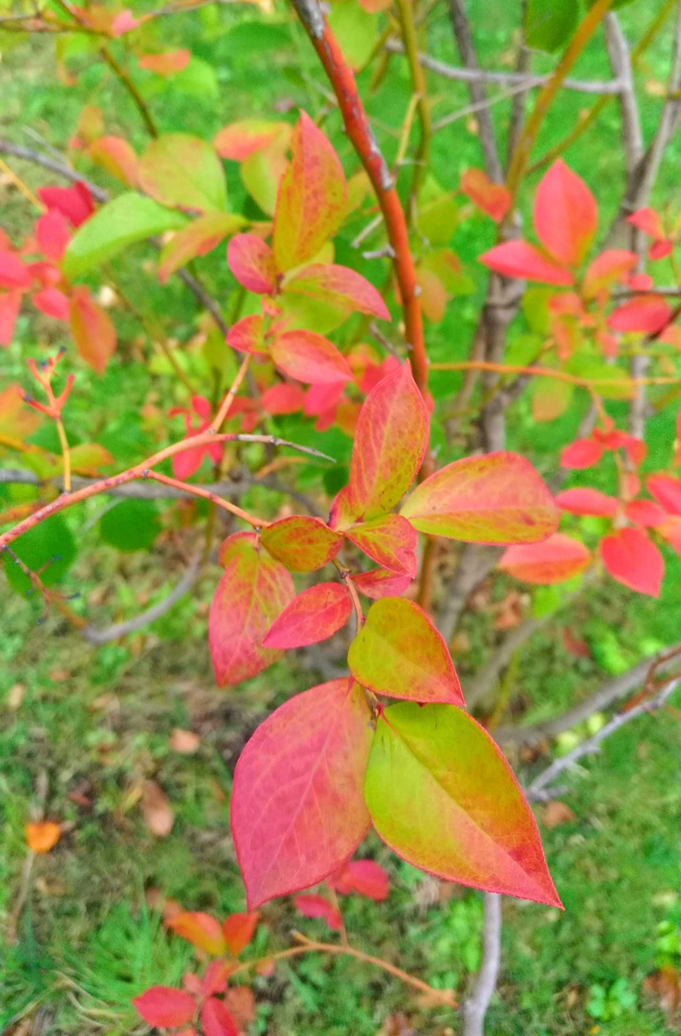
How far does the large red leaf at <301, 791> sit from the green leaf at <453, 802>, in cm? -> It comes to 3.4 centimeters.
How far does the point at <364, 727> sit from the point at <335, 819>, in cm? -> It comes to 2.2 centimeters.
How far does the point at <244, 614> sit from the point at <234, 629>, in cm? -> It comes to 0.5 centimeters.
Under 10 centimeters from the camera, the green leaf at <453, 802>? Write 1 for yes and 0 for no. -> 0
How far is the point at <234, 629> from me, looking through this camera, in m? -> The camera is 0.223 meters from the point at <234, 629>.
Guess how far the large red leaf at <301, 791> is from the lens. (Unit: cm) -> Close to 18.6 centimeters.
